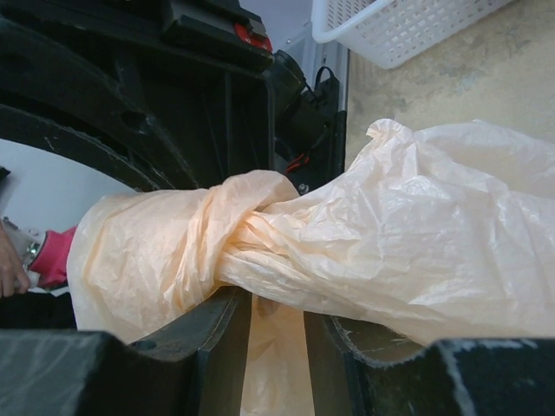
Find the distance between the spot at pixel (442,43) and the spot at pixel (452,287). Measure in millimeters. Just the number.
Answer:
430
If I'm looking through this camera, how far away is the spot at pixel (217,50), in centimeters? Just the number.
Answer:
13.8
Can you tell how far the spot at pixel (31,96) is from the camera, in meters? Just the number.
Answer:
0.108
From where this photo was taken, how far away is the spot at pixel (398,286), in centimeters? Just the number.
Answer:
9.0
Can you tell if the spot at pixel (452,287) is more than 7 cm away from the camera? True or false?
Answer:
True.
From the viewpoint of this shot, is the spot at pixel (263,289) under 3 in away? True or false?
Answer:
False.
